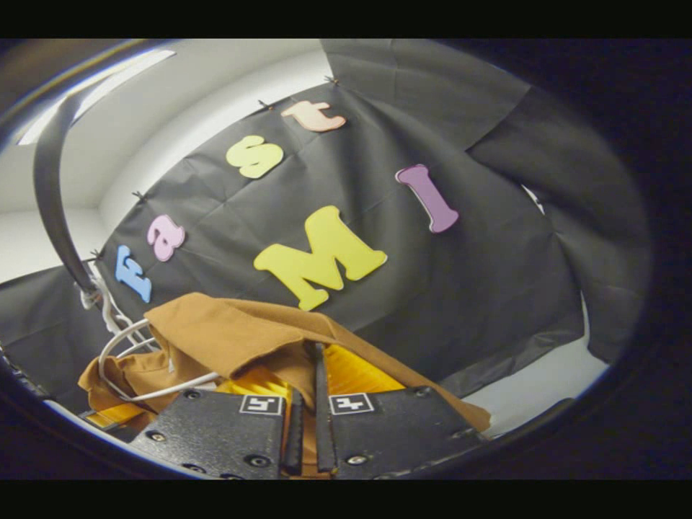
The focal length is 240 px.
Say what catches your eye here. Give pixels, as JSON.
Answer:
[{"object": "black rail", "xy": [52, 194]}, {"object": "white hanger", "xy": [132, 346]}, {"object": "pale floor", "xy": [535, 389]}]

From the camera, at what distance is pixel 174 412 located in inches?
1.90

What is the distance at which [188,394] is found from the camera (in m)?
0.062

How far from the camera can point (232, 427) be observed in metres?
0.050

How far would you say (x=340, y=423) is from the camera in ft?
0.193

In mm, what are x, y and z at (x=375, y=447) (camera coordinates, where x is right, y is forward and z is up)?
(13, 47, -60)

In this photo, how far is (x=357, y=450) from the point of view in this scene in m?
0.046

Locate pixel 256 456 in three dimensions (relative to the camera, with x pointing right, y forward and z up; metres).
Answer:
(-0.021, 0.040, -0.062)

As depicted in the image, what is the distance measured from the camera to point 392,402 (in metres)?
0.071

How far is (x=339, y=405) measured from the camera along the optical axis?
0.069 meters

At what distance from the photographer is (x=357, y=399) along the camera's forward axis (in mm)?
73
